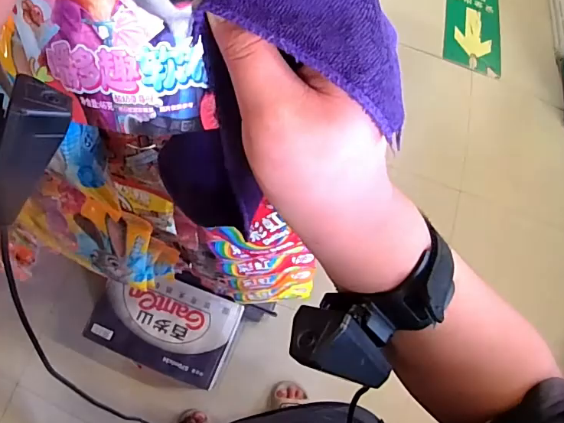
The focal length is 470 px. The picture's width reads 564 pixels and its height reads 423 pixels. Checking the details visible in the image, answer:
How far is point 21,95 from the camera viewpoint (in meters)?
0.166

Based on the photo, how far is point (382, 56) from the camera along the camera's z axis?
17.7 cm

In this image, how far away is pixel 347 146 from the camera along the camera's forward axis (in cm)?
18.6

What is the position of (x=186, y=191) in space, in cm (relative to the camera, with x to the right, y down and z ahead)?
(-6.2, -1.3, 30.2)

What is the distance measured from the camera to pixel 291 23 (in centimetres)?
17.4

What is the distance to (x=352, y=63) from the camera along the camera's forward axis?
0.173 meters

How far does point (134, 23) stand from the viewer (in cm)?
18.4

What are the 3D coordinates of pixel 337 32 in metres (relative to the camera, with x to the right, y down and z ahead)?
(0.023, -0.068, 0.172)

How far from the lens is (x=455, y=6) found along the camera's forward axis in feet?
6.419

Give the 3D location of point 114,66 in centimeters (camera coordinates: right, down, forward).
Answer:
(-7.5, -6.5, 19.5)

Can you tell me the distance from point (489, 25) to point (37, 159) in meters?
2.232

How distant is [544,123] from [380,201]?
6.420 feet

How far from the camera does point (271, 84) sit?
0.177m

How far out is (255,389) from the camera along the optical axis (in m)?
1.338
